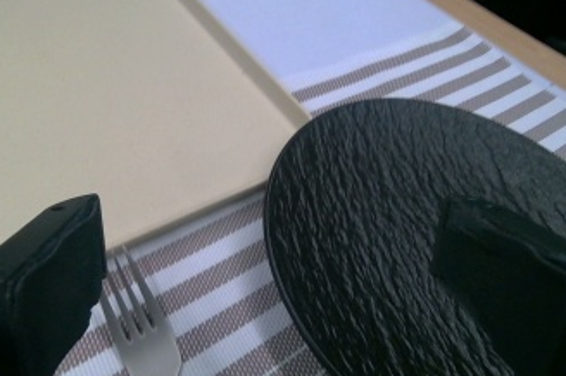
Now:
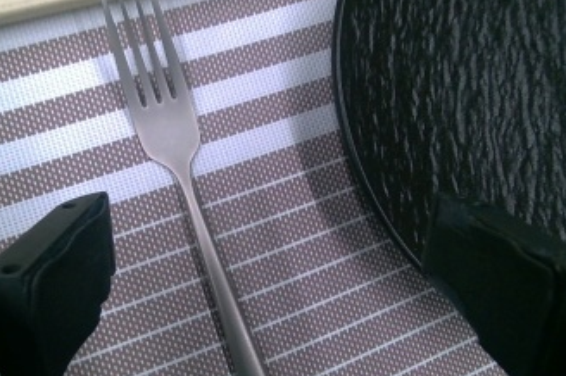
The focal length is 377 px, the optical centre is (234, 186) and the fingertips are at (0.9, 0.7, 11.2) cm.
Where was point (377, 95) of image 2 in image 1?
[315, 286]
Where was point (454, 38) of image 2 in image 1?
[360, 228]
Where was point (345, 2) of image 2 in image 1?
[269, 224]
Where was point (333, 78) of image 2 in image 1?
[276, 282]
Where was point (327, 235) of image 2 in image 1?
out of view
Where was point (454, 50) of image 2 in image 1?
[363, 237]
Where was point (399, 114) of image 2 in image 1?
[338, 296]
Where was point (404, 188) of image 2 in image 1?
[364, 359]
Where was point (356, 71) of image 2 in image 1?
[292, 273]
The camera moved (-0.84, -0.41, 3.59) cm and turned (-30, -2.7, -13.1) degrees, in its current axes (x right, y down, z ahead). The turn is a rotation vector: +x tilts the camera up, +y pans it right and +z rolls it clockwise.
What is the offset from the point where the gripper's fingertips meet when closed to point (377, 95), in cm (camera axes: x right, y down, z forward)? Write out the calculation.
In image 1: (315, 286)
Lens distortion: small
With the camera's turn undone = (315, 286) rotated by (30, 2.7, 13.1) degrees = (331, 104)
Disparity in x = 331 - 377 = -46 px
Pixels from centre = 331 - 234 = 97 px
Depth = (focal length * move right - pixels from centre * move ahead) / disparity = (377 * (-0.84) - 97 * 3.59) / (-46) = (-316.68 - 348.23) / (-46) = -664.91 / (-46) = 14.5 cm
Right of the camera = (x - centre x) * depth / focal length = (377 - 234) * 14.5 / 377 = 5.5 cm
Down from the camera = (y - centre y) * depth / focal length = (95 - 186) * 14.5 / 377 = -3.5 cm
Offset = (right, down, depth) - fingertips = (5.5, -3.5, 14.5) - (0.9, 0.7, 11.2) = (4.6, -4.2, 3.3) cm
Between the fingers? no
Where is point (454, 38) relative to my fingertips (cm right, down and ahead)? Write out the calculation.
In image 1: (360, 228)
Lens distortion: small
With the camera's turn undone = (360, 228) rotated by (30, 2.7, 13.1) degrees = (399, 56)
Disparity in x = 399 - 454 = -55 px
Pixels from centre = 399 - 234 = 165 px
Depth = (focal length * move right - pixels from centre * move ahead) / disparity = (377 * (-0.84) - 165 * 3.59) / (-55) = (-316.68 - 592.35) / (-55) = -909.03 / (-55) = 16.5 cm
Right of the camera ≈ 9.8 cm
Down from the camera ≈ -6.5 cm
Offset = (right, down, depth) - fingertips = (9.8, -6.5, 16.5) - (0.9, 0.7, 11.2) = (8.9, -7.2, 5.3) cm
Between the fingers? no
